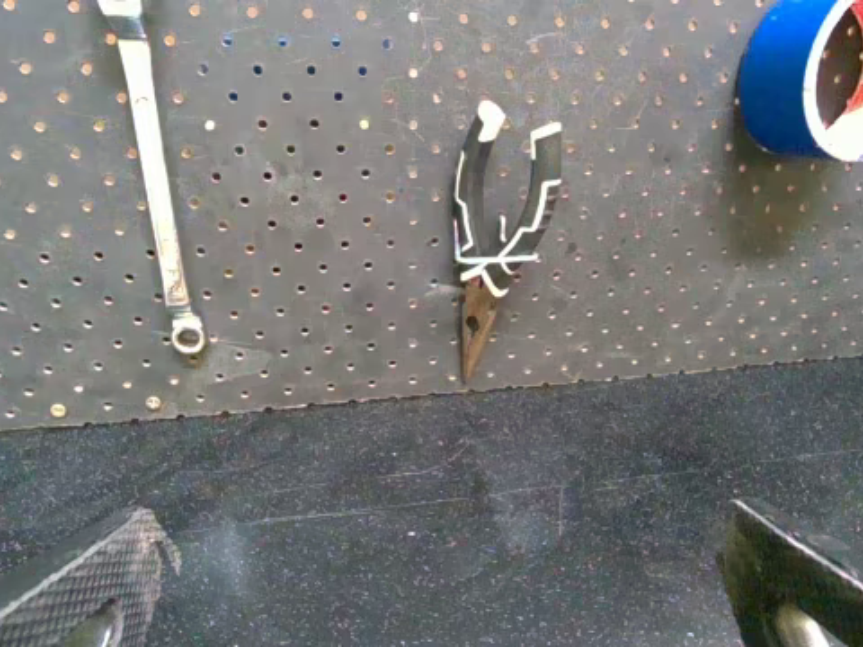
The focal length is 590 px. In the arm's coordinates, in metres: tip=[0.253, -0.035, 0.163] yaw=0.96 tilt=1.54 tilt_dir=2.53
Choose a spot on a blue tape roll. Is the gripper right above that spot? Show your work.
Blue tape roll: pixel (781, 99)
Where the gripper would land: below the image
Gap right in the image ≈ 0.170 m
Gap up in the image ≈ 0.273 m
Image right, in the arm's axes = (cos(yaw), sin(yaw)) = (cos(0.96), sin(0.96)) = (0.574, 0.819)
Image up, in the arm's axes = (-sin(yaw), cos(yaw)) = (-0.819, 0.574)
Move = gap right × image right + gap up × image up = 0.170 × (0.574, 0.819) + 0.273 × (-0.819, 0.574) = (-0.126, 0.296) m
Goal = tip + move = (0.253, -0.035) + (-0.126, 0.296) = (0.127, 0.261) m
Length of the move = √((-0.126)² + 0.296²) = 0.322 m
Lined up (within 0.02 m)? 0.322 ≥ 0.02, so no
